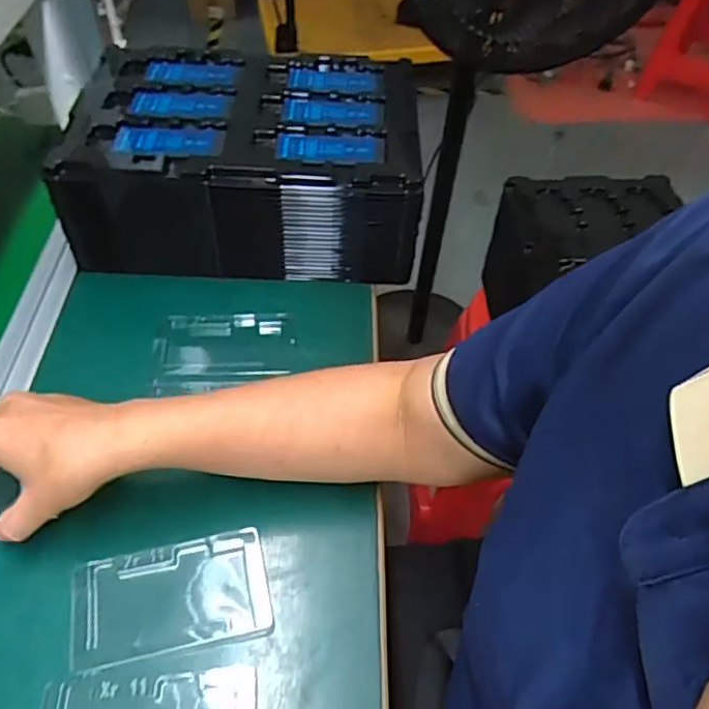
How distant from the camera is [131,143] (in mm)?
561

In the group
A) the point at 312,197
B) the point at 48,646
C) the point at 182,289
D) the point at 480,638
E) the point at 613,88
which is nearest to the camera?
the point at 480,638

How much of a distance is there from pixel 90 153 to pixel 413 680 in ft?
1.773

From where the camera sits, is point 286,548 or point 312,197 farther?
point 312,197

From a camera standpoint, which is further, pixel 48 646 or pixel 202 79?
pixel 202 79

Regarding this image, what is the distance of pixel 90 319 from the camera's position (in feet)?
2.014

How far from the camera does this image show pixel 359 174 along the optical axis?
550 millimetres

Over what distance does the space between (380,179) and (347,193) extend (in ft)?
0.103

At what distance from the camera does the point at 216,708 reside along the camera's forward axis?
14.89 inches

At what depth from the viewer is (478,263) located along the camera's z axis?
8.091 ft

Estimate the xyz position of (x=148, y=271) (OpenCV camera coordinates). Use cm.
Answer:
(-20.8, -8.4, 62.6)

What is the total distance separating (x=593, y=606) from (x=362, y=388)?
0.225 m

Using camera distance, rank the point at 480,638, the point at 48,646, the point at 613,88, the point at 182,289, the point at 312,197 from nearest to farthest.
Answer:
the point at 480,638 < the point at 48,646 < the point at 312,197 < the point at 182,289 < the point at 613,88

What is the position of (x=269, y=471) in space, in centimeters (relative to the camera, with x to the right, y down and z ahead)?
(-6.1, 8.4, 44.3)

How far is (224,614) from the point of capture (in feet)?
1.359

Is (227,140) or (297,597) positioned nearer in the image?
(297,597)

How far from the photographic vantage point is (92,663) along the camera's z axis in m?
0.384

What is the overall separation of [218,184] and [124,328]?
0.176 metres

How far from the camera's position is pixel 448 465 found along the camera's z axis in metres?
0.435

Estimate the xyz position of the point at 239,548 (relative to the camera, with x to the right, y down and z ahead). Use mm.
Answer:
(-83, 139, 443)

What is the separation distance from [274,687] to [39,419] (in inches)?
9.00

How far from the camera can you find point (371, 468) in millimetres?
447

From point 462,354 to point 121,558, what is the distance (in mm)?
273
